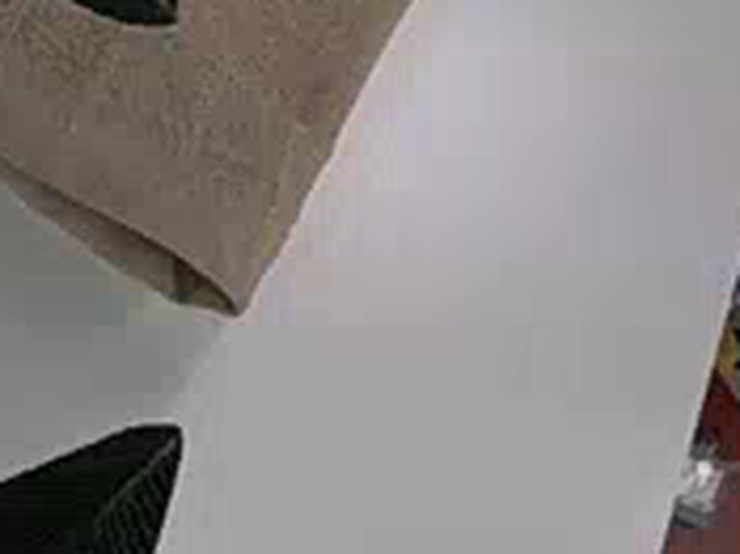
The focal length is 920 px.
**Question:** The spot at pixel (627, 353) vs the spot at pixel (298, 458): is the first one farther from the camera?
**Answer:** yes

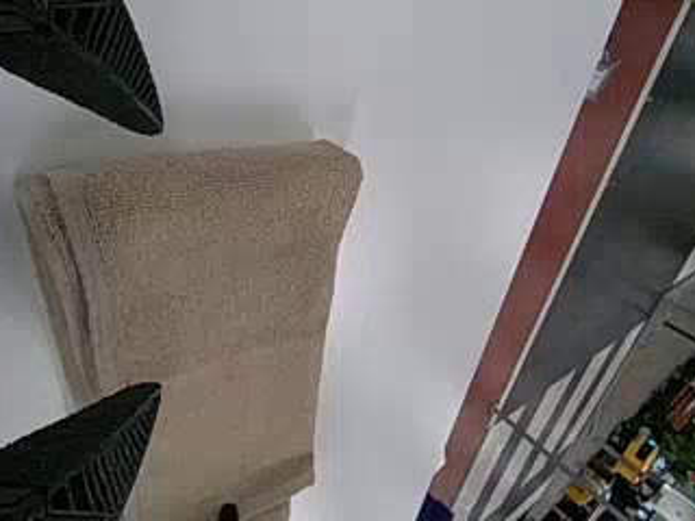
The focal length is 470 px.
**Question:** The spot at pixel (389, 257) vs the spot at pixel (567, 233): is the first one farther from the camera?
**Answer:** no

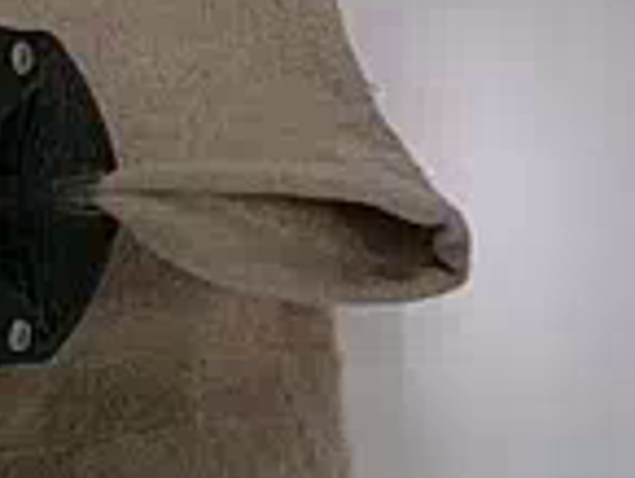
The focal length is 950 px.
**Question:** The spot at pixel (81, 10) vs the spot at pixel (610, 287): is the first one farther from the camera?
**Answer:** no

